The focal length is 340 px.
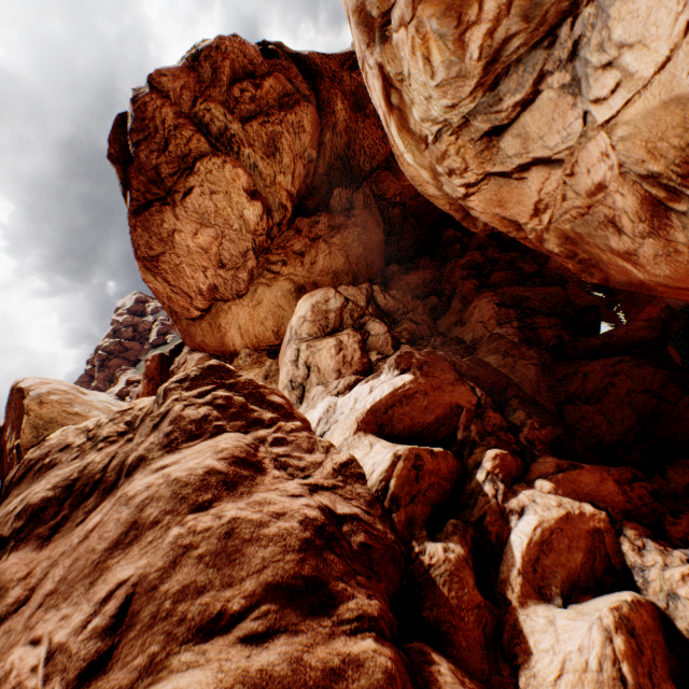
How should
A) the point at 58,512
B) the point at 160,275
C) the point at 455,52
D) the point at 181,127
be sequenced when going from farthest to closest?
1. the point at 160,275
2. the point at 181,127
3. the point at 58,512
4. the point at 455,52

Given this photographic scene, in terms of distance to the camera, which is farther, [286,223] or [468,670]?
[286,223]

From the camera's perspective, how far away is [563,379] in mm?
20297

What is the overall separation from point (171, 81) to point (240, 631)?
3091 cm

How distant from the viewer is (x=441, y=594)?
9.88 meters

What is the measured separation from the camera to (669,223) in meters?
7.16

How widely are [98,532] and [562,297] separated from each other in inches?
1391

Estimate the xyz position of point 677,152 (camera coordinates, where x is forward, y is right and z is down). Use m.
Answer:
(6.30, 6.09, -3.51)

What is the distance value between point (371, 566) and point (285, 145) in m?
27.8

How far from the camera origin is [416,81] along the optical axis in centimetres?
1248

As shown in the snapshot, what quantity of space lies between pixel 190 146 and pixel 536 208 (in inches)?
939

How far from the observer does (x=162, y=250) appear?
92.5ft

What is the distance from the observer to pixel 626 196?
7730 mm

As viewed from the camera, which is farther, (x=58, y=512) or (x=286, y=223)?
(x=286, y=223)

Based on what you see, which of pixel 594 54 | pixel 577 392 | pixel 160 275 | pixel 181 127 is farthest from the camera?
pixel 160 275

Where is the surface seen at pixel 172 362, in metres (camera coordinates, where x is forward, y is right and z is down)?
(41.84, -20.86, 2.16)

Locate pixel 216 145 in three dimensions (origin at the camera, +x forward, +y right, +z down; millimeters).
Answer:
(25656, -9501, -14792)

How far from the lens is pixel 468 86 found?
10562 millimetres

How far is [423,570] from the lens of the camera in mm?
10328

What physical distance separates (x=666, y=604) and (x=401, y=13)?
1902 centimetres

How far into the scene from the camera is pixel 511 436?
1378 cm

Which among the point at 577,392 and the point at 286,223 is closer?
the point at 577,392

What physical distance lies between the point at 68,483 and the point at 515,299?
96.5 feet
